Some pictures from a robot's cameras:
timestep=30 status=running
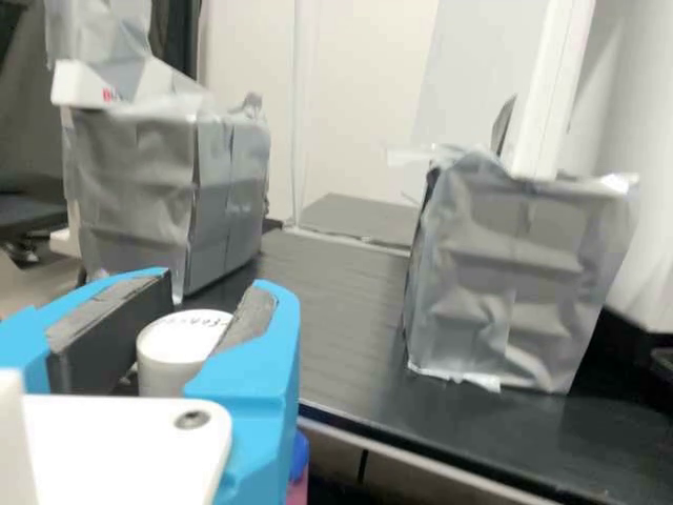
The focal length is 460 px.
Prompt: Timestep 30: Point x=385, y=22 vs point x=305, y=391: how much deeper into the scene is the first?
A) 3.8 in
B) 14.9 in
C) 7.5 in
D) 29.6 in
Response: D

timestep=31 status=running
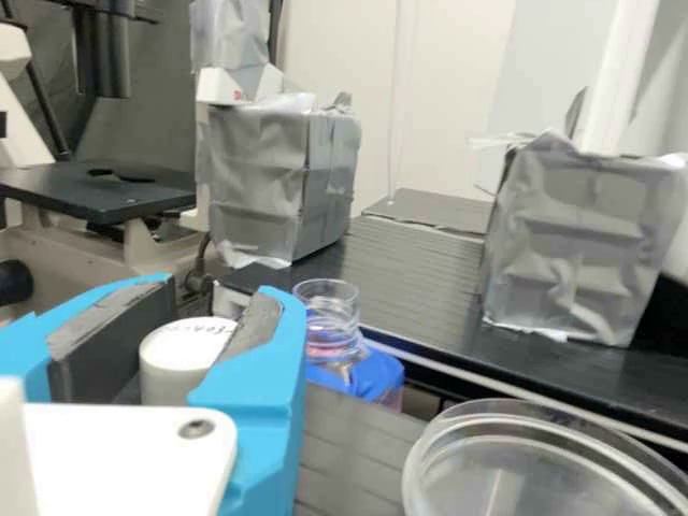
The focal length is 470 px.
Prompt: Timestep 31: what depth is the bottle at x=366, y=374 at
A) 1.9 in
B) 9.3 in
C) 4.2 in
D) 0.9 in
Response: B

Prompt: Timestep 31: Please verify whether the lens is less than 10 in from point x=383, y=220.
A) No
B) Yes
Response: A

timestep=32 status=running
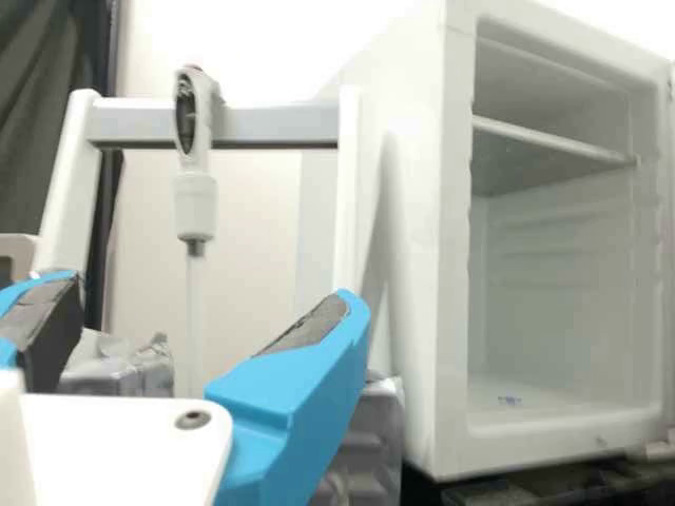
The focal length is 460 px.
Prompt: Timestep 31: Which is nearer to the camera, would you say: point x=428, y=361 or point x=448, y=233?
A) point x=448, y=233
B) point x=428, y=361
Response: B

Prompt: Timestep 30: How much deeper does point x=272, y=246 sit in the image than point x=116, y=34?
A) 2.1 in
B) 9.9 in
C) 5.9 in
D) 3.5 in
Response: C

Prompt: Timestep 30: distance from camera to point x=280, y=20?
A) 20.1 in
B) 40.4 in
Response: B

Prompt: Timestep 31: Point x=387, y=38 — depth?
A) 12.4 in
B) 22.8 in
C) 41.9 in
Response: C

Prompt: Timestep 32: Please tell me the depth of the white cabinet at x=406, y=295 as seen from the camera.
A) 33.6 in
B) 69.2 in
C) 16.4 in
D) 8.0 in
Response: C

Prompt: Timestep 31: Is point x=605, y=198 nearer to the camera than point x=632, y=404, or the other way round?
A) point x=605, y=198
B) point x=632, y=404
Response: B

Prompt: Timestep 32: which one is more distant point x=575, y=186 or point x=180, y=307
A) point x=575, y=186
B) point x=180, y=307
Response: B

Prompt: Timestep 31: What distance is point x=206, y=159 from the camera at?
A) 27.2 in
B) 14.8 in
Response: B

